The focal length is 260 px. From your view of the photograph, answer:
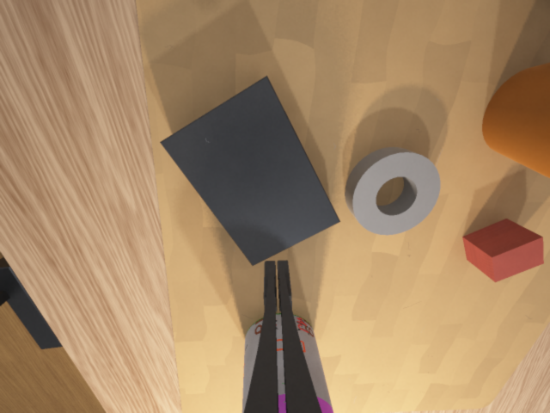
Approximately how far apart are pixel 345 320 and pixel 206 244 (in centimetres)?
16.9

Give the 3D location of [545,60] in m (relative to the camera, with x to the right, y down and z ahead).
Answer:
(0.191, -0.103, 0.181)

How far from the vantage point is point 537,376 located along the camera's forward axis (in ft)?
1.142

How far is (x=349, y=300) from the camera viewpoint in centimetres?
26.2

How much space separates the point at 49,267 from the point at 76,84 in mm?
158

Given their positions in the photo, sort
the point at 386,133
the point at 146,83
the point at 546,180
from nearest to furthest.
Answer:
1. the point at 146,83
2. the point at 386,133
3. the point at 546,180

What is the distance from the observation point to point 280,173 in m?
0.172

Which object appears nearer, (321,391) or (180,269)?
(321,391)

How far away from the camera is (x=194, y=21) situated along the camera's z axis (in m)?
0.157

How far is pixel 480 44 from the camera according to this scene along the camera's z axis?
0.173 metres

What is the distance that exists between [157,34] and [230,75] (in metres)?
0.049

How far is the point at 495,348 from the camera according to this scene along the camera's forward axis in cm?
31.3

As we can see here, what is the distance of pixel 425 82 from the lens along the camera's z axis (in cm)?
18.1

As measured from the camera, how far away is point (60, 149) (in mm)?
183

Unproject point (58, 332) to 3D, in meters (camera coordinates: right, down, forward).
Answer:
(-0.215, 0.125, 0.254)

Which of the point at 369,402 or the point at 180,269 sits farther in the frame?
the point at 369,402

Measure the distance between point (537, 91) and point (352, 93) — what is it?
0.351ft
